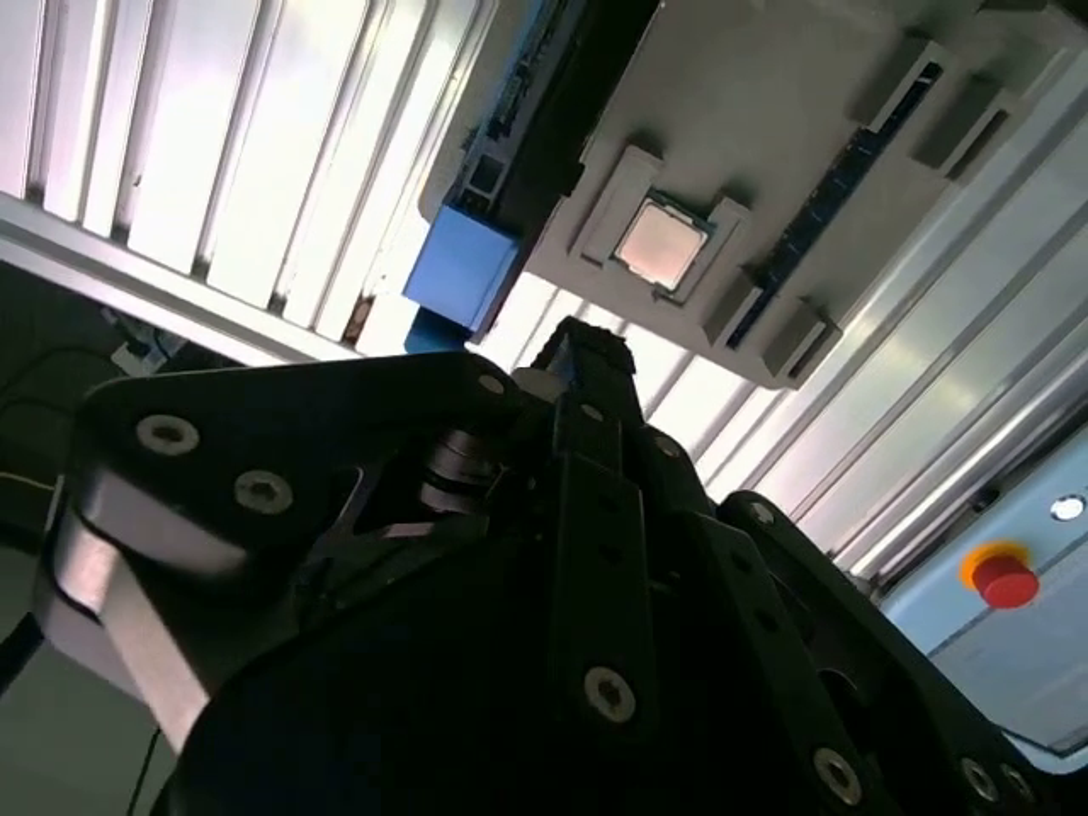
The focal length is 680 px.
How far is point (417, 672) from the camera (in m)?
0.07
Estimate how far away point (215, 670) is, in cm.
6.5
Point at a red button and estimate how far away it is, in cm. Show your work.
Pixel: (1007, 585)
Edge pixels: (1005, 556), (1005, 607)
Span in pixels = 607 - 556 = 51 px
Actual span ≈ 2.8 cm
Depth = focal length × actual span / span in pixels = 680 × 2.8 / 51 = 37.3 cm
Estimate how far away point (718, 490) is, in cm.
40.1
